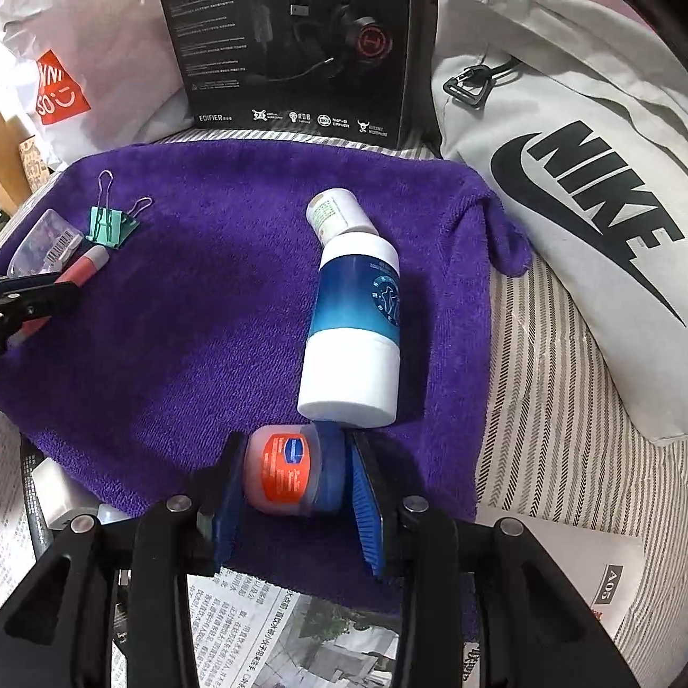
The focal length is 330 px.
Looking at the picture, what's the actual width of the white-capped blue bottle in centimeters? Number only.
3
